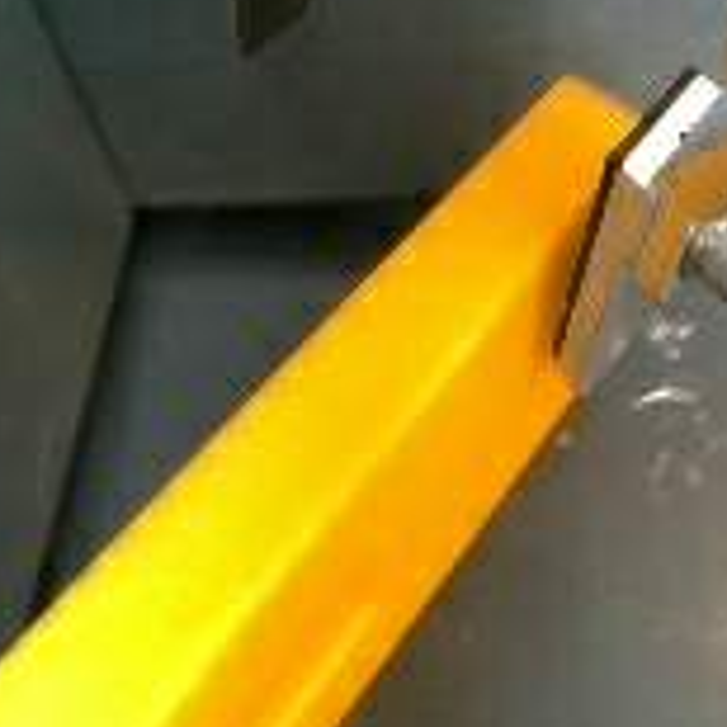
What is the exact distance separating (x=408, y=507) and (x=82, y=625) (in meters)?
0.049

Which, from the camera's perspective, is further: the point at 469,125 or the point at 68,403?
the point at 469,125

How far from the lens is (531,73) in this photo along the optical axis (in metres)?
0.185

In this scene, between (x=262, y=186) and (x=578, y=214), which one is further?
(x=262, y=186)

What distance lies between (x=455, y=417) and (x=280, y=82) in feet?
0.330

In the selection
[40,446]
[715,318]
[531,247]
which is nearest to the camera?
[531,247]

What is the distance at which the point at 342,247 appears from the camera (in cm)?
19.7

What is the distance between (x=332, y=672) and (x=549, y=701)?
0.043m

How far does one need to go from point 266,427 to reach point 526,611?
2.67 inches

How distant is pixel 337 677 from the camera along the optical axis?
12.6cm

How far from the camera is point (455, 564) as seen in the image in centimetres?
14.9

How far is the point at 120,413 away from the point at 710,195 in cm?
13.2

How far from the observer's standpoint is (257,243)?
0.200 m

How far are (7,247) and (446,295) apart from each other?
103 mm

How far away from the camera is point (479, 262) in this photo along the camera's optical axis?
120 millimetres

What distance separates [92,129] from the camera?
192mm

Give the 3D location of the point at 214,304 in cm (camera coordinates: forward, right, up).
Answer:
(19.0, -3.8, 1.2)

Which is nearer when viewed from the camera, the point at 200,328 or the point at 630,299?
the point at 630,299

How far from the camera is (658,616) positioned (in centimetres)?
14.5

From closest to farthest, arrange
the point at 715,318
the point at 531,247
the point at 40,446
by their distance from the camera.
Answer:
the point at 531,247
the point at 40,446
the point at 715,318

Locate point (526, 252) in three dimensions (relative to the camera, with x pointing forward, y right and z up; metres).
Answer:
(0.120, 0.027, 0.014)

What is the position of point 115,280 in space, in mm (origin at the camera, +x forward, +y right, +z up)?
(183, -62, 16)

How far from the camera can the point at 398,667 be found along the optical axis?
14.3 centimetres
